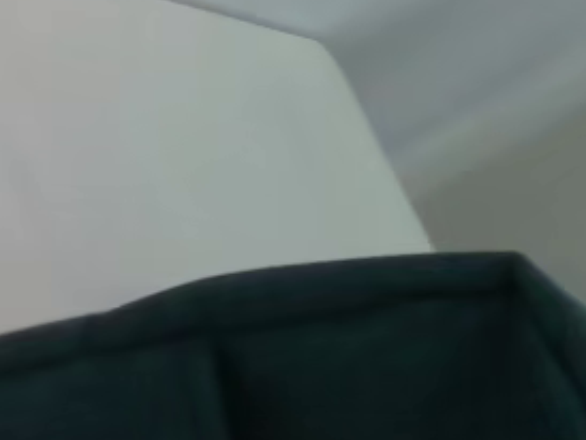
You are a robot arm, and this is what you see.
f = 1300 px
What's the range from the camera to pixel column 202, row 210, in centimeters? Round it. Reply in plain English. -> Measured from the camera, pixel column 202, row 210 is 62 centimeters away.
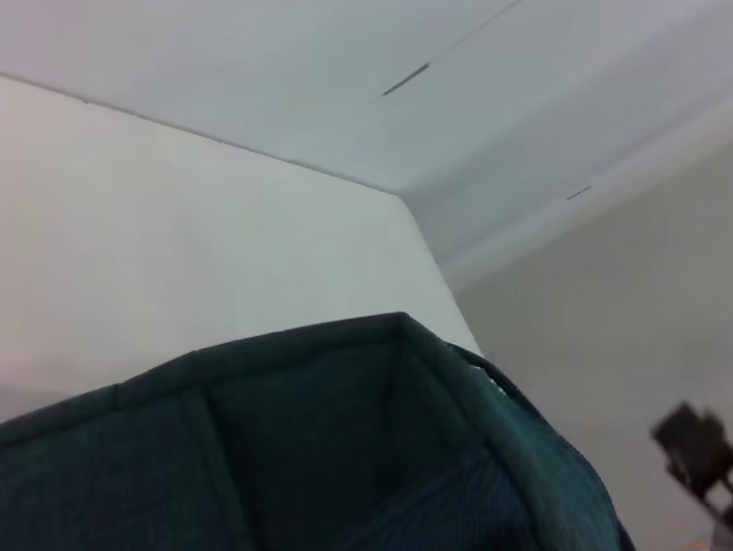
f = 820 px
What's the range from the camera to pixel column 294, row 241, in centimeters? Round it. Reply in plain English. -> Measured from the camera, pixel column 294, row 241 is 63 centimeters away.
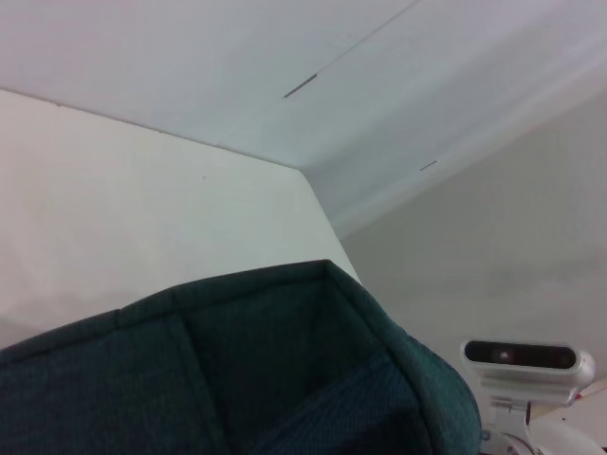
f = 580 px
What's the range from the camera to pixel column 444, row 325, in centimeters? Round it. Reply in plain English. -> Measured from the camera, pixel column 444, row 325 is 151 centimeters away.
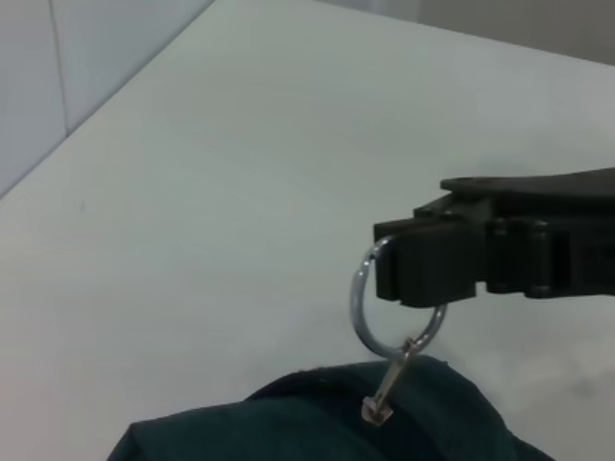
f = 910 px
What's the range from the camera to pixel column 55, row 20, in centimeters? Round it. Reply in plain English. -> Measured from the camera, pixel column 55, row 20 is 54 centimeters away.
